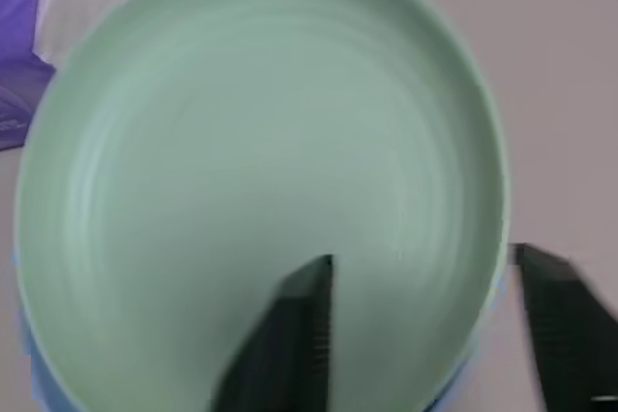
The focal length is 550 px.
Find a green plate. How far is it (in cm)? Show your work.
Position in the image: (257, 187)
Endpoints: (16, 252), (508, 192)
Apparent size = √((508 − 16)² + (252 − 192)²) = 496 px
Actual size ≈ 19.2 cm
Depth = focal length × actual size ÷ apparent size = 550 × 19.2 ÷ 496 = 21.3 cm
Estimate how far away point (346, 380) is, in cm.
19.2
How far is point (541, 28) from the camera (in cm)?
23.2
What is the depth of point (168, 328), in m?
0.22
